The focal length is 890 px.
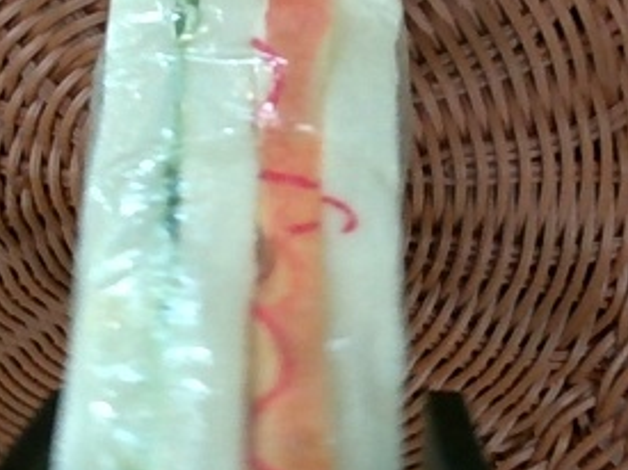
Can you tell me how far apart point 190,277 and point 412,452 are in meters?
0.134

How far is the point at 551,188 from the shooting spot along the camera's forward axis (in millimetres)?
212

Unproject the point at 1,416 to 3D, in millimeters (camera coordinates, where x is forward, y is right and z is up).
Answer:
(263, -90, -52)

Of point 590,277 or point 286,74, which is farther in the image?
point 590,277

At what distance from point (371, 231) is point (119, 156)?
4.3cm

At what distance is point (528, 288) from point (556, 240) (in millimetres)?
14

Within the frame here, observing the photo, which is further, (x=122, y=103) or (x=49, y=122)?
(x=49, y=122)

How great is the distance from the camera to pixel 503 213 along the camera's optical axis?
0.217 meters

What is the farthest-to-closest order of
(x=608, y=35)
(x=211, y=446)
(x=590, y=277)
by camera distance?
(x=590, y=277), (x=608, y=35), (x=211, y=446)

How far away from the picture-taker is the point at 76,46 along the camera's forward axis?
8.59 inches

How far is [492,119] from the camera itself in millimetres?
209

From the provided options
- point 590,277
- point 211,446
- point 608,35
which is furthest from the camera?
point 590,277

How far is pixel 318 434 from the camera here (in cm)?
13.1

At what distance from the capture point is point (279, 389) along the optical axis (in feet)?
0.430

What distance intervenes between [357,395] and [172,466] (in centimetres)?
2.8

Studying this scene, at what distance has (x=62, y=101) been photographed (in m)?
0.224

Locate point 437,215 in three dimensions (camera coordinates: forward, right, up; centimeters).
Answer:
(21.9, 3.0, 0.5)

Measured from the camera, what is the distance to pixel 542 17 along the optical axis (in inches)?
7.67

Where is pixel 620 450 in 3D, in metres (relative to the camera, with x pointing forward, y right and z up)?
(0.219, 0.074, -0.052)

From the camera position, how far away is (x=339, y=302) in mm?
137

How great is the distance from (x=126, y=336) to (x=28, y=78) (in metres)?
0.112

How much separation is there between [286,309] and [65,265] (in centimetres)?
12.7
